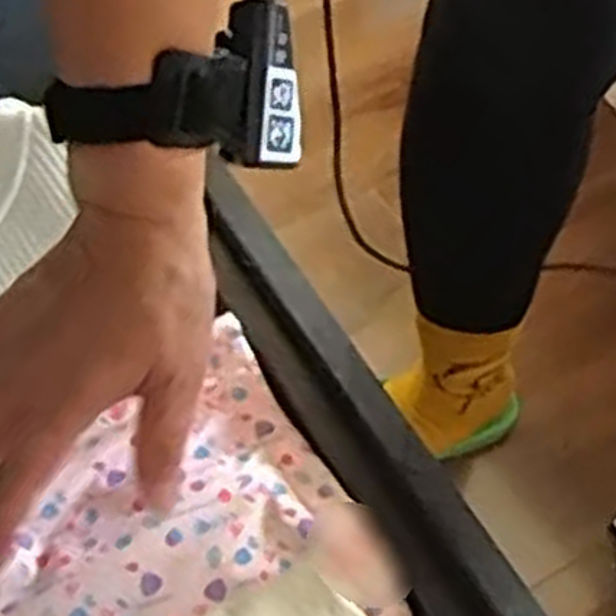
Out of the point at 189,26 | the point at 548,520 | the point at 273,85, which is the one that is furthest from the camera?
the point at 548,520

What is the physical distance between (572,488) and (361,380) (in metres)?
0.529

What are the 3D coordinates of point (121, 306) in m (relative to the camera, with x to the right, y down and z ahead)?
(-0.072, -0.001, 0.426)

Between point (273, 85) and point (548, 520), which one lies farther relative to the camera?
point (548, 520)

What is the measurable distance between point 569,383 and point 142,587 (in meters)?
0.679

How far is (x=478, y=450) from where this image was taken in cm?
102.9

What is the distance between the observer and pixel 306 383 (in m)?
0.545

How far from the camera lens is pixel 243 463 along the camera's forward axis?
0.513 meters

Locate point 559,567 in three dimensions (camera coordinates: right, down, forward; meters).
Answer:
(0.214, 0.221, 0.954)

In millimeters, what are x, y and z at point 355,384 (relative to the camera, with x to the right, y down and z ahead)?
(22, 36, 522)

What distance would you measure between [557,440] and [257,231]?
22.18 inches

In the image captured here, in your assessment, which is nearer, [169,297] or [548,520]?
[169,297]

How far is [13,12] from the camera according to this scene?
69.2cm

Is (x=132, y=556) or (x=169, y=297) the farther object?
(x=132, y=556)

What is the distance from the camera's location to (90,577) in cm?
47.2

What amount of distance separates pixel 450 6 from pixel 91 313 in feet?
1.005

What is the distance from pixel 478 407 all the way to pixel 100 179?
1.860ft

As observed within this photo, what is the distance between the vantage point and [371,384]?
1.703 feet

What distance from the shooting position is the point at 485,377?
2.998 ft

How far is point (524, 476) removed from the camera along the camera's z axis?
1.015 metres

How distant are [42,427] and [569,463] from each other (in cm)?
68.0

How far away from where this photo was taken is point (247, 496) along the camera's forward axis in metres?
0.499

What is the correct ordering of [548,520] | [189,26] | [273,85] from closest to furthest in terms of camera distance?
1. [189,26]
2. [273,85]
3. [548,520]
